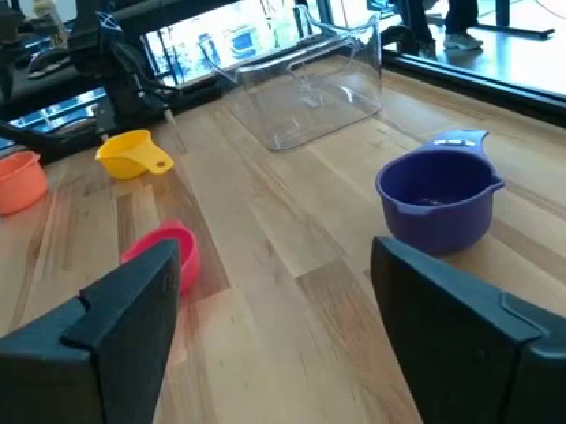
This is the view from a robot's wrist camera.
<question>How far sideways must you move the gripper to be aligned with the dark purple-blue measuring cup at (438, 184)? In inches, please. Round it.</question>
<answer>Should be 5 in to the right.</answer>
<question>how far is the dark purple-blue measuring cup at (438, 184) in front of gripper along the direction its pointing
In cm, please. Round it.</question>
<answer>Roughly 22 cm.</answer>
